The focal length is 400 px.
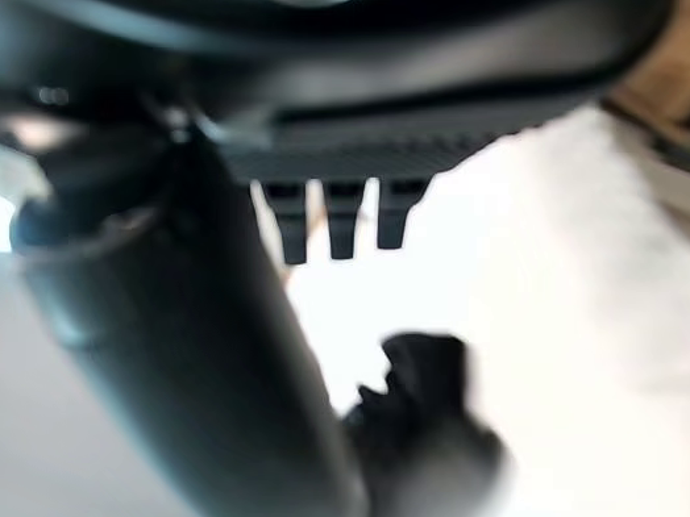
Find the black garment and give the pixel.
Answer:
(428, 401)

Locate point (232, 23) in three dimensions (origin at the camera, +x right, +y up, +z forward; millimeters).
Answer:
(-13, 28, 48)

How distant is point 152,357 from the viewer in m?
0.07

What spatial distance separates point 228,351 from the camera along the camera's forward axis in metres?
0.07

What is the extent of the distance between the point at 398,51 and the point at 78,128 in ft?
0.14

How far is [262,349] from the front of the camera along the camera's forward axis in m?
0.07

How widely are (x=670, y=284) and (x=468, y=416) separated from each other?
0.20 meters

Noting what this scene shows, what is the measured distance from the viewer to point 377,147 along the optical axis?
77mm

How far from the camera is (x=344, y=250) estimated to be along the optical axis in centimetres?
17.9

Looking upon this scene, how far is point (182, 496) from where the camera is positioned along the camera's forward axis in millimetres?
85

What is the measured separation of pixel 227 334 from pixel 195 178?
27 millimetres

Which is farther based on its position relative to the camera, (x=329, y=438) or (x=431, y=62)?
(x=329, y=438)

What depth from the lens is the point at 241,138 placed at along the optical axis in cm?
6.4

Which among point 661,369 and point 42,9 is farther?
point 661,369

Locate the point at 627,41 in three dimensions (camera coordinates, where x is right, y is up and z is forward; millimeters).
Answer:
(37, 29, 54)

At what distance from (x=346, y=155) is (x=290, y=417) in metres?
0.06

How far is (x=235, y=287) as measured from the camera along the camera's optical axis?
0.07 meters

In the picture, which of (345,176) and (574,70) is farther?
(345,176)
